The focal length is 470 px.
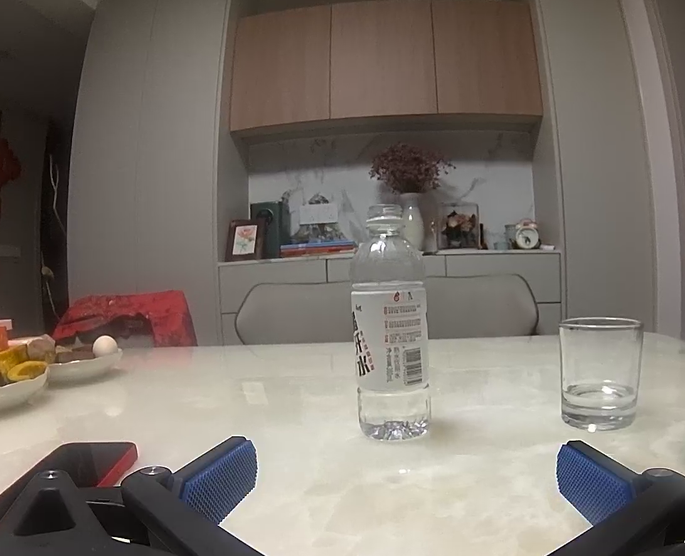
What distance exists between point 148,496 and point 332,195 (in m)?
2.03

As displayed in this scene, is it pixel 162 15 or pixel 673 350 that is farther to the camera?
pixel 162 15

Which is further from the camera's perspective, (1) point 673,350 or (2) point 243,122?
(2) point 243,122

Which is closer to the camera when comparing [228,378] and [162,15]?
[228,378]

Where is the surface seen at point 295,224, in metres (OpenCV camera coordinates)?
(-0.212, -0.238, 2.093)

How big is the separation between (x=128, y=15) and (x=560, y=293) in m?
2.31

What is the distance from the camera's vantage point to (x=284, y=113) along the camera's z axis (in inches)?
72.70

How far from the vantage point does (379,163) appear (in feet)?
5.95

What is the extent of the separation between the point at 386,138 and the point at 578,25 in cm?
98.5

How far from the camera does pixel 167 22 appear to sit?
1837 millimetres

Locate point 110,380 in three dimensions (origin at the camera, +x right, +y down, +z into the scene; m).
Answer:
(-0.359, 0.144, 0.647)

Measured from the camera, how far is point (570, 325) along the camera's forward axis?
346mm

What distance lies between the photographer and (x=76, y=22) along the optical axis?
1992 millimetres

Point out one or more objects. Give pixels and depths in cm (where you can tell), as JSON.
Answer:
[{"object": "clear plastic bottle", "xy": [392, 328]}, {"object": "red cloth", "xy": [123, 316], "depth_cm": 137.2}, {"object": "red phone", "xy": [97, 462], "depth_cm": 28.6}, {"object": "clear glass", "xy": [599, 372]}]

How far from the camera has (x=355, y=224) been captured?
2055 mm

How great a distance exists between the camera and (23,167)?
9.599 feet

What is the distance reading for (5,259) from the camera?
277.4 centimetres

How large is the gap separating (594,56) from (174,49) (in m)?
1.76
